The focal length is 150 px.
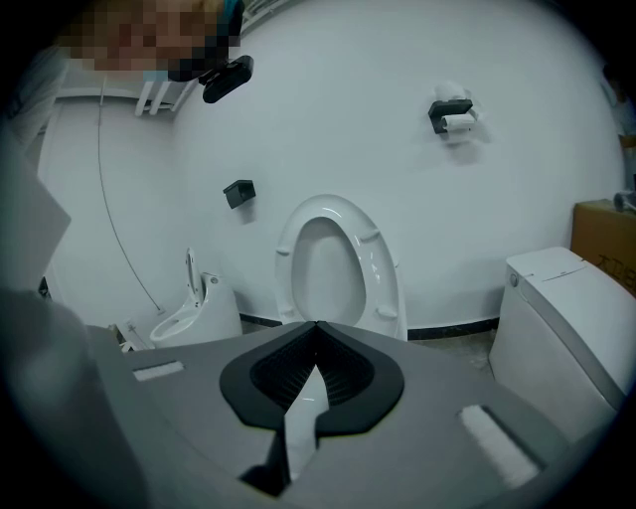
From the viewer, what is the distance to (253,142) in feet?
2.449

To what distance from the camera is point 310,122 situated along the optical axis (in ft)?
1.972

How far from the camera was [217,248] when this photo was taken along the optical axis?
115.3 centimetres

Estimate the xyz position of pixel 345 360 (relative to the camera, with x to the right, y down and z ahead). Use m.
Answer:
(0.015, 0.057, 0.067)

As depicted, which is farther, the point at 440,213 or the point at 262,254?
the point at 262,254

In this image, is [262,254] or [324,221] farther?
[262,254]

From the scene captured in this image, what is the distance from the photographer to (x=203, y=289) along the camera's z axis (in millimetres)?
827

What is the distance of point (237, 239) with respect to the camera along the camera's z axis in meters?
1.020

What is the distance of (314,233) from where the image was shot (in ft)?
1.422

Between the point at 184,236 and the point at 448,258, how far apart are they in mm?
2230

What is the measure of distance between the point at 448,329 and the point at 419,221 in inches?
24.72

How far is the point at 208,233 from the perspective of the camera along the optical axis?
1155 mm

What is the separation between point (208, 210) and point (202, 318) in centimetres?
84.9

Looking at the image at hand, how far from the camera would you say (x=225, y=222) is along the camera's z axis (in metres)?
1.024

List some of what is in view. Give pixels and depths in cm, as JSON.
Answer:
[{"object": "white wall", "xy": [397, 149], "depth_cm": 50.6}]

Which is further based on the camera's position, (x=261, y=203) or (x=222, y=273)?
(x=222, y=273)

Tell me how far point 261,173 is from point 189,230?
1.157m

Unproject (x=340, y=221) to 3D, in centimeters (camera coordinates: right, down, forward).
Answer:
(5.8, -7.1, 36.4)
